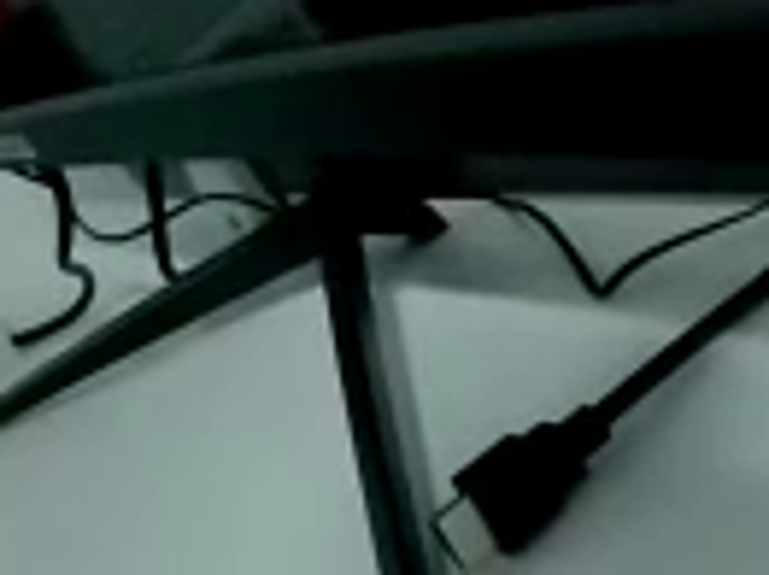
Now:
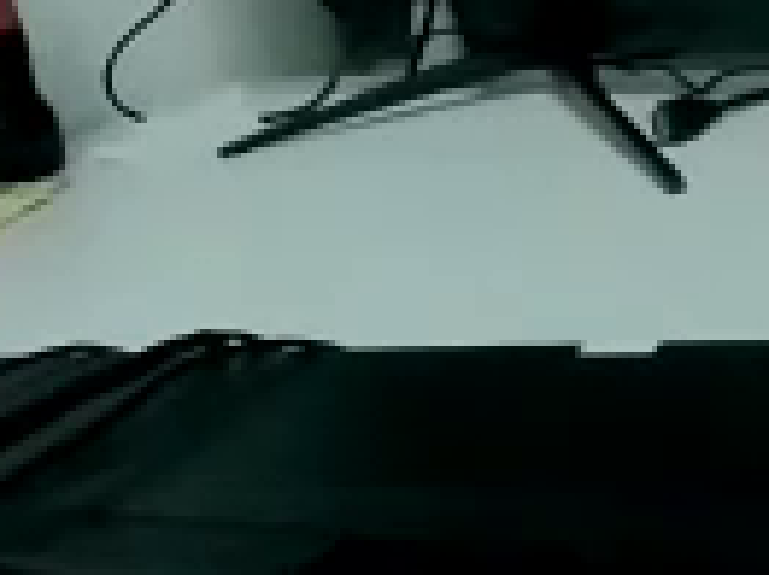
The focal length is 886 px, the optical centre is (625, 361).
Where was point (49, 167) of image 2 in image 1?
out of view
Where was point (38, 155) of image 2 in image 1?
out of view
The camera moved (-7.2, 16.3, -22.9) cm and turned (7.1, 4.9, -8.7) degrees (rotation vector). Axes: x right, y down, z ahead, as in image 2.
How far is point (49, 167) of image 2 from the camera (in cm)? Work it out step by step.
In image 1: out of view, so can't triangulate
Depth by eye ~ 57.8 cm
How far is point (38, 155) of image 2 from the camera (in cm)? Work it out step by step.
In image 1: out of view, so can't triangulate
Depth by eye ~ 56.7 cm
